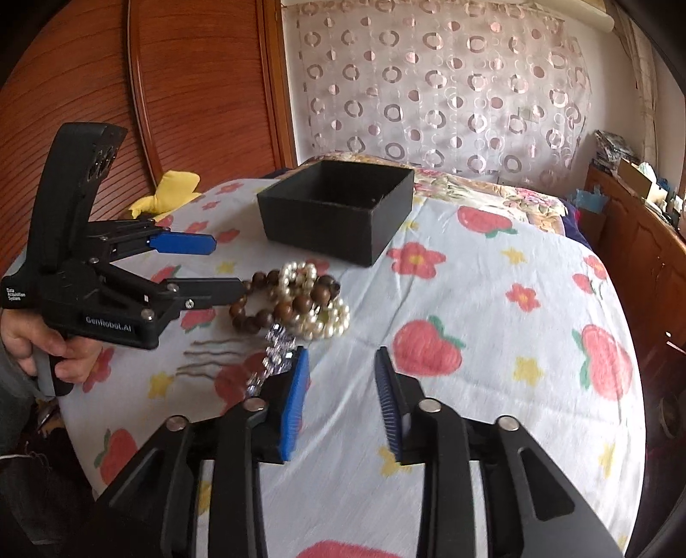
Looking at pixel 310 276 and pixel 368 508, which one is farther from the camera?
pixel 310 276

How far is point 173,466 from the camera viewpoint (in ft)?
0.143

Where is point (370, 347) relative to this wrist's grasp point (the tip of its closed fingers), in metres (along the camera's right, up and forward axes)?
(0.018, -0.002, 0.046)

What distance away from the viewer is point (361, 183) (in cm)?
31.2

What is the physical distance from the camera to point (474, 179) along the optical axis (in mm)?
1741

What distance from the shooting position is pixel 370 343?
0.177 m

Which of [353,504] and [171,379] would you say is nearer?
[353,504]

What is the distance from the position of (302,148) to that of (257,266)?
2312 millimetres

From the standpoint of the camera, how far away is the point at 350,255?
0.778 ft

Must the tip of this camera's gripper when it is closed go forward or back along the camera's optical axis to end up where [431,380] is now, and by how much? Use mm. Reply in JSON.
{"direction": "forward", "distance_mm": 22}

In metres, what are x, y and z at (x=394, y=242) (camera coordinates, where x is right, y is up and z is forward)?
(0.054, 0.048, 0.265)

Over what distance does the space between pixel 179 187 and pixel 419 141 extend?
1.765 m

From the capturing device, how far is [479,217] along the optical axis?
300 mm

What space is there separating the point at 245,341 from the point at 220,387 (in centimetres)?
4.0

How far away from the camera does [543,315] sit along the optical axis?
177mm

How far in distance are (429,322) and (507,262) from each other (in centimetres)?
12.7

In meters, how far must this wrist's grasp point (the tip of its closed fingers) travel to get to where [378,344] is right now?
0.052

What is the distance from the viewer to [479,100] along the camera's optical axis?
51.78 inches

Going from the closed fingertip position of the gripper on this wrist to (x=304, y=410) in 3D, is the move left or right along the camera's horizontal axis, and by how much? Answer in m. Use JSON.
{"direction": "left", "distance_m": 0.023}

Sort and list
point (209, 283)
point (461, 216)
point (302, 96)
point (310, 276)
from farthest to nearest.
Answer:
point (302, 96)
point (461, 216)
point (310, 276)
point (209, 283)

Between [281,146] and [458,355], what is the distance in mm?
1446

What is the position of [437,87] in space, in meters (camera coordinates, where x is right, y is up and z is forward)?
(0.682, 1.444, 1.389)

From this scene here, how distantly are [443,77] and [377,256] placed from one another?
194.7 cm

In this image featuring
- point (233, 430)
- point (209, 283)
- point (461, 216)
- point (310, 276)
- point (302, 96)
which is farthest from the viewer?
point (302, 96)

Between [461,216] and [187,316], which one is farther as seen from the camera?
[461,216]

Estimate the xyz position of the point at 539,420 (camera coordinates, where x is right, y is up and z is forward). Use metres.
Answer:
(0.125, -0.083, 0.117)

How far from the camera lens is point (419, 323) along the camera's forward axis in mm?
186
